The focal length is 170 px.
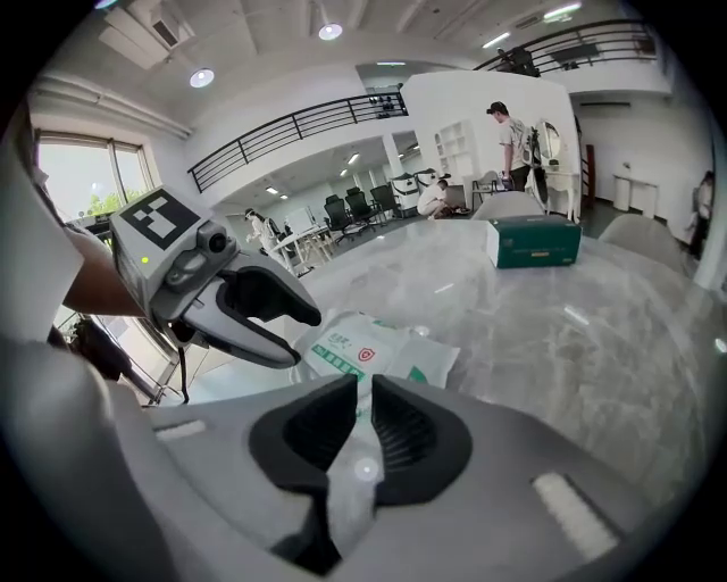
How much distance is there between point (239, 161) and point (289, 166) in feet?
4.418

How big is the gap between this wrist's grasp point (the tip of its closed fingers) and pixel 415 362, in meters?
0.068

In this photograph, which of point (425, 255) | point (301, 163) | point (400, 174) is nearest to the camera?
point (425, 255)

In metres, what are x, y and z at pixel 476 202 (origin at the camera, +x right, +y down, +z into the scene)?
(2.514, -1.959, 3.203)

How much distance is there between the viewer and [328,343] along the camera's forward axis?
0.200 metres

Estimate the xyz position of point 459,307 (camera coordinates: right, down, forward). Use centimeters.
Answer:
(14.0, 2.6, 23.3)

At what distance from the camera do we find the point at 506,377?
0.430 feet

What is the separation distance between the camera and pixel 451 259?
351mm

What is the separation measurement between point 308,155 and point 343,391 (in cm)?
509.7

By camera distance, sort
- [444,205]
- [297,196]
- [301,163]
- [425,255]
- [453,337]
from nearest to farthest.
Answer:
[453,337] → [425,255] → [444,205] → [301,163] → [297,196]

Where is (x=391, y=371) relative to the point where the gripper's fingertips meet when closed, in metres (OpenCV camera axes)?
(0.031, 0.021, 0.040)

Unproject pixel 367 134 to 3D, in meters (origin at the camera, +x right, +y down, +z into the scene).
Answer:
(0.073, -4.153, 3.644)

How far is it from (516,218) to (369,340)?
1.140 ft

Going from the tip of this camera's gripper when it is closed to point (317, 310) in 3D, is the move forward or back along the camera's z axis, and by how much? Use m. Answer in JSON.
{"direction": "forward", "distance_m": 0.066}

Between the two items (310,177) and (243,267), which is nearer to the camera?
(243,267)

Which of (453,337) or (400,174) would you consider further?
(400,174)

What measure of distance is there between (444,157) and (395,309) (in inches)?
194.94

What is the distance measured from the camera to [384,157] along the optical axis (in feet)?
15.234

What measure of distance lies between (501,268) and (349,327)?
0.290 m

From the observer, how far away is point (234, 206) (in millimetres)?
4163

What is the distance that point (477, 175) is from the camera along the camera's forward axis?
2959mm

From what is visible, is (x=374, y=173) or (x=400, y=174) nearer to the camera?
(x=400, y=174)

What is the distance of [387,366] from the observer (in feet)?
0.498

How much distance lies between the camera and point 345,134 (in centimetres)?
354.9

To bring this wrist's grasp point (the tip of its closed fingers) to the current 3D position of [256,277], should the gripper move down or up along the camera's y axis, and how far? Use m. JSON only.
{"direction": "up", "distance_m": 0.066}

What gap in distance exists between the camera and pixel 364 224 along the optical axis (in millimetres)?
4538

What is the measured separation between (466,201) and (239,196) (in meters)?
5.779
